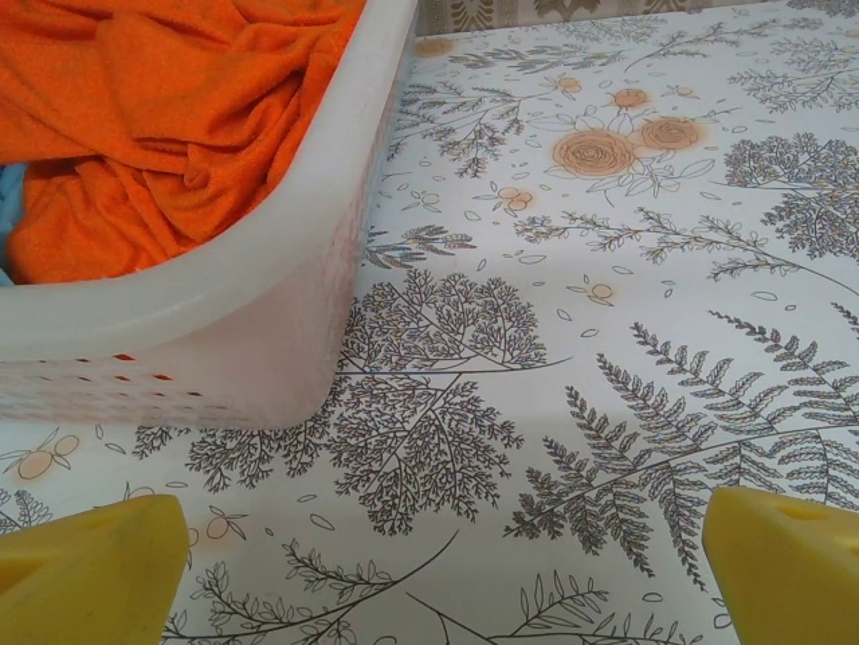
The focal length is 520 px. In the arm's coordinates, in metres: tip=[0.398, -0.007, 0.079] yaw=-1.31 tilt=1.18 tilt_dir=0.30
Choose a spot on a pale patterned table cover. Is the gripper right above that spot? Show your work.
Pale patterned table cover: at (604, 328)
Spot straight below the gripper: (466, 604)
Offset right in the image ≈ 0.055 m
Offset up in the image ≈ 0.090 m
Image right, in the arm's axes = (cos(yaw), sin(yaw)) = (cos(-1.31), sin(-1.31)) = (0.258, -0.966)
Image up, in the arm's axes = (-sin(yaw), cos(yaw)) = (0.966, 0.258)
Move = offset right · image right + offset up · image up = 0.055 · (0.258, -0.966) + 0.090 · (0.966, 0.258) = (0.101, -0.030) m
Goal = tip + move = (0.398, -0.007) + (0.101, -0.030) = (0.499, -0.037) m
Length of the move = √(0.101² + (-0.030)²) = 0.105 m
Lined up (within 0.02 m)? 0.105 ≥ 0.02, so no
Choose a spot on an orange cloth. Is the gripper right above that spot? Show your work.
Orange cloth: at (163, 113)
Spot straight below the gripper: (466, 604)
Offset right in the image ≈ -0.087 m
Offset up in the image ≈ 0.125 m
Image right, in the arm's axes = (cos(yaw), sin(yaw)) = (cos(-1.31), sin(-1.31)) = (0.258, -0.966)
Image up, in the arm's axes = (-sin(yaw), cos(yaw)) = (0.966, 0.258)
Move = offset right · image right + offset up · image up = -0.087 · (0.258, -0.966) + 0.125 · (0.966, 0.258) = (0.098, 0.116) m
Goal = tip + move = (0.398, -0.007) + (0.098, 0.116) = (0.496, 0.109) m
Length of the move = √(0.098² + 0.116²) = 0.152 m
Lined up (within 0.02 m)? 0.152 ≥ 0.02, so no
